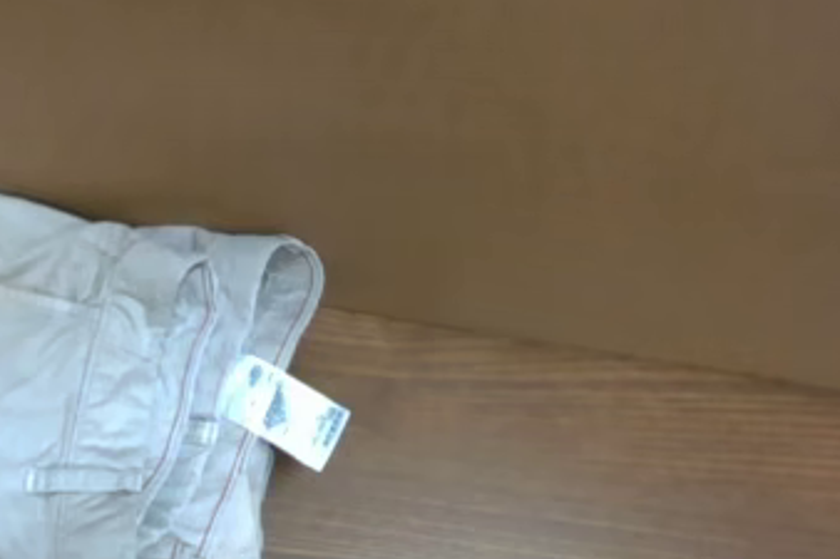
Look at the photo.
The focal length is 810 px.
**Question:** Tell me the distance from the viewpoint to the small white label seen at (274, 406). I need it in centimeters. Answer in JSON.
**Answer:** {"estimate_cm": 43.6}

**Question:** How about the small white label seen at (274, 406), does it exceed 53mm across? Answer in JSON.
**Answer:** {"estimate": false}

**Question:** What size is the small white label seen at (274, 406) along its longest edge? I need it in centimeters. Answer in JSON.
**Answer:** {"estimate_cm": 6.7}

